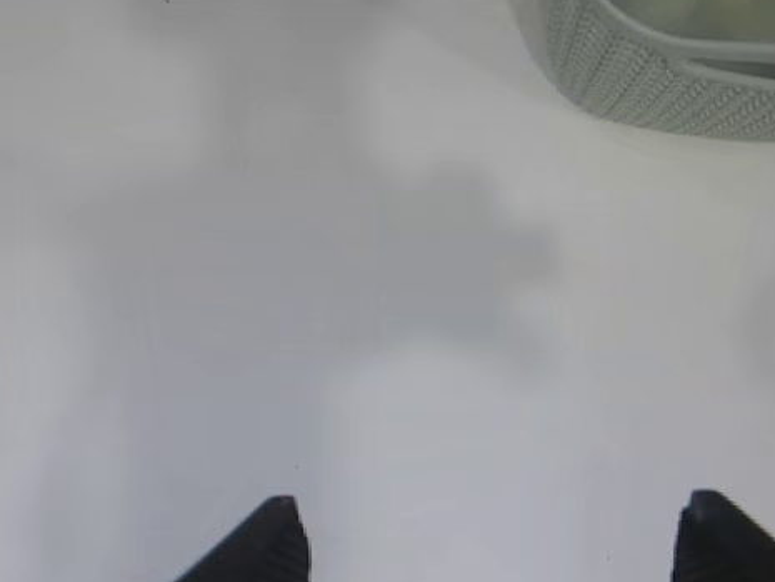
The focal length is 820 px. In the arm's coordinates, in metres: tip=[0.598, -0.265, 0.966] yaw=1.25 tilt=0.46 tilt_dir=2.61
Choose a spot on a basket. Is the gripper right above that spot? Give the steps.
Basket: pixel (727, 94)
Going straight down, the gripper lands at: (428, 427)
Error right in the image ≈ 0.089 m
Error up in the image ≈ 0.106 m
Image right, in the arm's axes = (cos(yaw), sin(yaw)) = (cos(1.25), sin(1.25)) = (0.315, 0.949)
Image up, in the arm's axes = (-sin(yaw), cos(yaw)) = (-0.949, 0.315)
Move = error right · image right + error up · image up = 0.089 · (0.315, 0.949) + 0.106 · (-0.949, 0.315) = (-0.073, 0.118) m
Target = tip + move = (0.598, -0.265) + (-0.073, 0.118) = (0.525, -0.147) m
Distance to move = √((-0.073)² + 0.118²) = 0.139 m
Lined up (within 0.02 m)? 0.139 ≥ 0.02, so no
